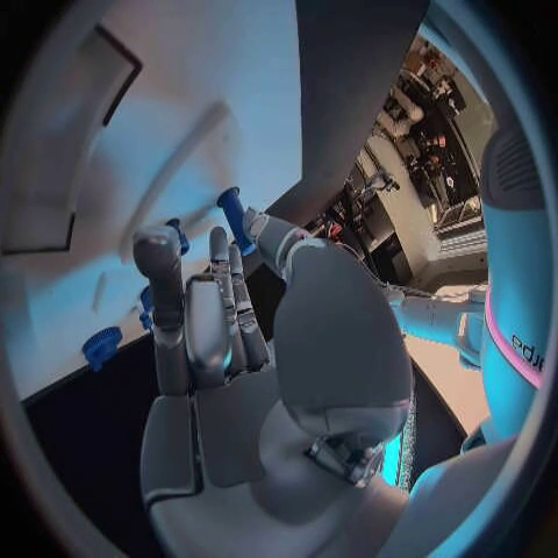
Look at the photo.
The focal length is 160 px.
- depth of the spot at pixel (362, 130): 7.2 inches
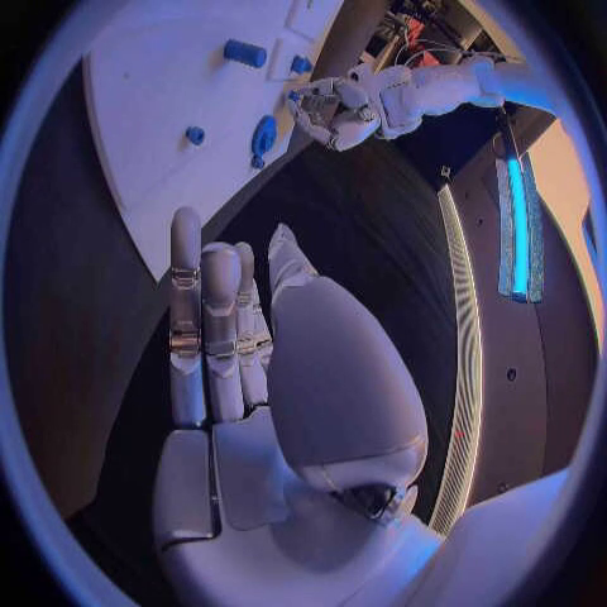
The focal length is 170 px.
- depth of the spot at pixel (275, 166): 15.1 inches
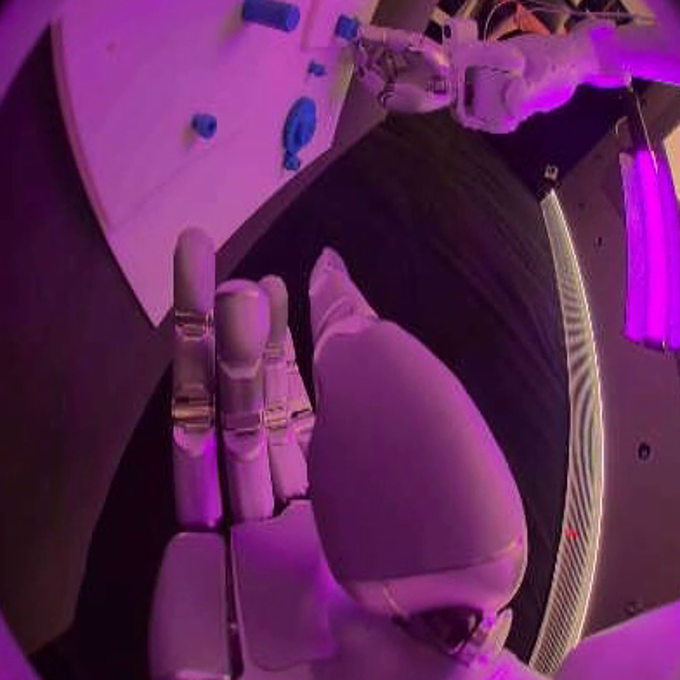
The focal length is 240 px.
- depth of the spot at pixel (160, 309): 7.4 inches
